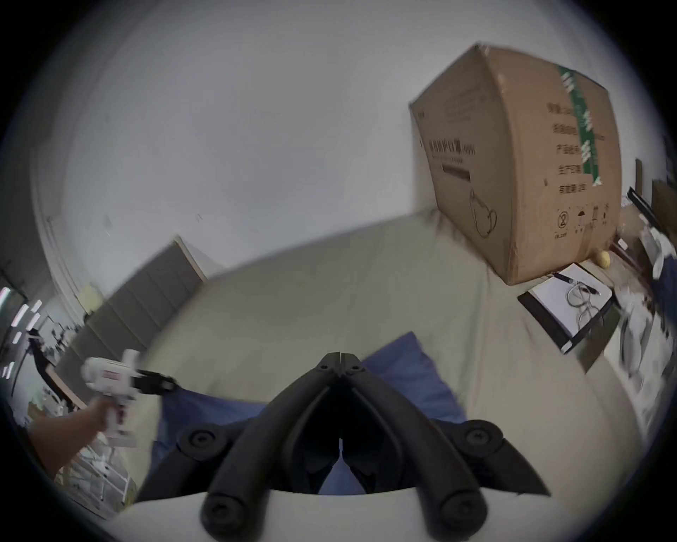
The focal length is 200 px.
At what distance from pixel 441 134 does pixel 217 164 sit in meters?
1.009

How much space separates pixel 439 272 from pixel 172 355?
955mm

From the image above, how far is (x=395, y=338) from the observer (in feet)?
1.173

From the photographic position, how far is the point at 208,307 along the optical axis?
2.581 feet

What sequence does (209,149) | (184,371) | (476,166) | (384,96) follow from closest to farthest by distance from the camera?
(476,166) < (184,371) < (384,96) < (209,149)

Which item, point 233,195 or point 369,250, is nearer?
point 369,250

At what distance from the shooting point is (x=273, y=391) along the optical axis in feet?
1.109

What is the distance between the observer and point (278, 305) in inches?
23.54

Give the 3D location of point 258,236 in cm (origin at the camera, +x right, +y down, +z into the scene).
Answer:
(-43.3, -19.1, 102.6)

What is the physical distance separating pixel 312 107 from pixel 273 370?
955 mm

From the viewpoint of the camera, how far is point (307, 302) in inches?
21.89

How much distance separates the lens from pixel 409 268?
0.528 meters

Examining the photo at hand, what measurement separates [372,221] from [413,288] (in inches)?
21.41

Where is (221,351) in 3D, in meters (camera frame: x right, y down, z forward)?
(-0.336, 0.233, 0.488)

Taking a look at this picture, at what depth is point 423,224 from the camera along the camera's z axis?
73.0 cm

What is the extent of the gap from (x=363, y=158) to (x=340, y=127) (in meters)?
0.168

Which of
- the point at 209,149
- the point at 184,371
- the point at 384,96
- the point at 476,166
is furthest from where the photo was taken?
the point at 209,149

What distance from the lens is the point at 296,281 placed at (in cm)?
68.5

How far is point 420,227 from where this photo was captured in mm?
718

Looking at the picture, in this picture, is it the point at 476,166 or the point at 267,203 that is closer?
the point at 476,166

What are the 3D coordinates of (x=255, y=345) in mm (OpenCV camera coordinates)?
(-215, 192, 472)

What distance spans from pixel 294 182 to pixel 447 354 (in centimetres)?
88.2

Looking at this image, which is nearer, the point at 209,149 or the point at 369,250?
the point at 369,250
